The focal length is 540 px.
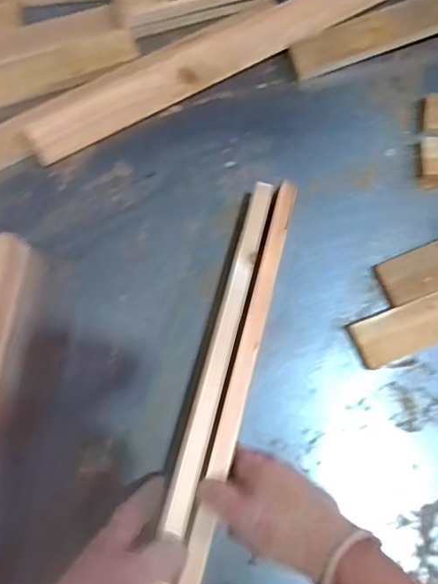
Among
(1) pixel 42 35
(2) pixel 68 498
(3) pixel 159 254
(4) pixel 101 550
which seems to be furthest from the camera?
(1) pixel 42 35

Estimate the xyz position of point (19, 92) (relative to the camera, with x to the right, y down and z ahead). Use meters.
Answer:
(-0.261, -0.262, 0.682)

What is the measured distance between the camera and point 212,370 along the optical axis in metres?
0.515

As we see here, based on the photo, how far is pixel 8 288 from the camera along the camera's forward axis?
0.570m

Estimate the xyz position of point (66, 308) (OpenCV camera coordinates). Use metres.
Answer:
(-0.170, 0.017, 0.600)

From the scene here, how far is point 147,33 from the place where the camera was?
676mm

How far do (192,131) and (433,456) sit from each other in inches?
17.80

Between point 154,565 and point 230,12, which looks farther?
point 230,12

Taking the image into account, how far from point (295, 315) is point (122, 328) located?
19.0 cm

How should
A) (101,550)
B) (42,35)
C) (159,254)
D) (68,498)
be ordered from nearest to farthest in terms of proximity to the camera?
1. (101,550)
2. (68,498)
3. (159,254)
4. (42,35)

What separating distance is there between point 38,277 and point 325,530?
399 mm

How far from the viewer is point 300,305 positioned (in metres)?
0.587

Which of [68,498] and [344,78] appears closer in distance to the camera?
[68,498]

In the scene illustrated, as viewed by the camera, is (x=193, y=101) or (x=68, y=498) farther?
(x=193, y=101)

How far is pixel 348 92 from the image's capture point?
2.151 ft

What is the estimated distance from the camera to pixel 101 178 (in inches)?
25.16

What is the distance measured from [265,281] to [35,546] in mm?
337

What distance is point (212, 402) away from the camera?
0.510 meters

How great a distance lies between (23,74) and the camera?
0.686m

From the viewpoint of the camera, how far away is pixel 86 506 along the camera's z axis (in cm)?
54.9

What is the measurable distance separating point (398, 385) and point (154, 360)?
260 millimetres

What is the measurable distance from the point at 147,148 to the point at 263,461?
0.386 meters

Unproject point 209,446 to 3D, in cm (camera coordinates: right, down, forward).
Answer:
(-0.9, 14.0, 50.2)
